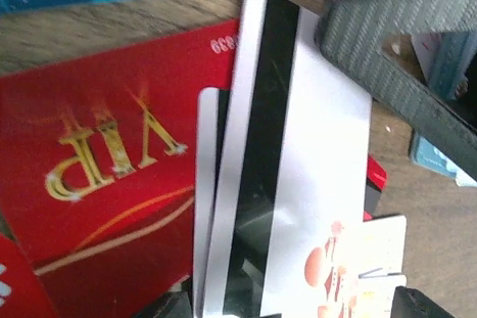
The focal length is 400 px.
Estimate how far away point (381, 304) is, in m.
0.157
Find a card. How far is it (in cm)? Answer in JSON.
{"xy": [292, 167], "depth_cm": 11.5}
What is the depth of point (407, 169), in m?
0.164
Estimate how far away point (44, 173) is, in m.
0.074
